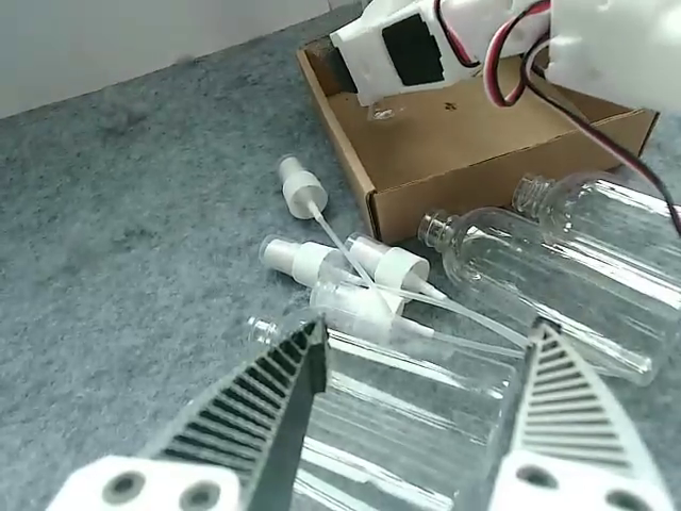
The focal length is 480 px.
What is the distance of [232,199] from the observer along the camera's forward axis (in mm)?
301

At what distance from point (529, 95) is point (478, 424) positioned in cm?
21.2

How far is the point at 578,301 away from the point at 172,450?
192mm

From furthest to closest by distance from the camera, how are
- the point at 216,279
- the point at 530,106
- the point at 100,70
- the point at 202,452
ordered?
the point at 100,70
the point at 530,106
the point at 216,279
the point at 202,452

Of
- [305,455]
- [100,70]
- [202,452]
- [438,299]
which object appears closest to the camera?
[202,452]

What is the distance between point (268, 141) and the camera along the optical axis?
13.03 inches

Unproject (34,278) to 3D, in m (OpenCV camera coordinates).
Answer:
(-0.185, 0.015, 0.292)

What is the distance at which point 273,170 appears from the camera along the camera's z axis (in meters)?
0.311

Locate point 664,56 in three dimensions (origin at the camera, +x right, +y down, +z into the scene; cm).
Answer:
(9.3, -5.7, 13.8)

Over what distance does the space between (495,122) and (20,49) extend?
374mm

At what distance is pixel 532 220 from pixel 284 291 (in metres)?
0.133

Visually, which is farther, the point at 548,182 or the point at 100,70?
the point at 100,70

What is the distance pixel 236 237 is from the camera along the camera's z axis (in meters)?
0.281

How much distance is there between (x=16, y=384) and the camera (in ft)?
0.812

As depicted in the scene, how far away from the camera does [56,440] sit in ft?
0.738

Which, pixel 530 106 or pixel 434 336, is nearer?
pixel 434 336

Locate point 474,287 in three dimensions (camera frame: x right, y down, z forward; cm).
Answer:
(6.5, 1.6, 23.2)

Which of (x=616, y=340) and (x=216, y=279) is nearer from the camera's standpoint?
(x=616, y=340)

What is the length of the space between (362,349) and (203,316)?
0.087 m

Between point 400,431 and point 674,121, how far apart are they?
23.1 centimetres

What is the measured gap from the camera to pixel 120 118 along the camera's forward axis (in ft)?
1.257

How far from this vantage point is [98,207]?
0.321 meters

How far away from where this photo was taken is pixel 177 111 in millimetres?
374
